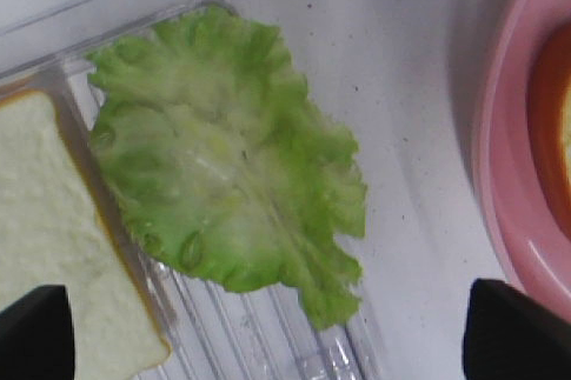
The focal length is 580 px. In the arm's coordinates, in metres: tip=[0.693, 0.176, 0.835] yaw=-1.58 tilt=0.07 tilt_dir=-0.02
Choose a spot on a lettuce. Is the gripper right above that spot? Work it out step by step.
Lettuce: pixel (234, 181)
Going straight down, the gripper lands at: (263, 198)
Offset right in the picture ≈ -0.010 m
Offset up in the picture ≈ 0.005 m
Picture right, in the arm's axes = (cos(yaw), sin(yaw)) = (cos(-1.58), sin(-1.58)) = (-0.009, -1.000)
Picture up, in the arm's axes = (-sin(yaw), cos(yaw)) = (1.000, -0.009)
Move = offset right * picture right + offset up * picture up = -0.010 * (-0.009, -1.000) + 0.005 * (1.000, -0.009) = (0.005, 0.010) m
Goal = tip + move = (0.693, 0.176) + (0.005, 0.010) = (0.698, 0.186) m
Length of the move = sqrt(0.005^2 + 0.010^2) = 0.011 m
Lined up (within 0.02 m)? 0.011 < 0.02, so yes
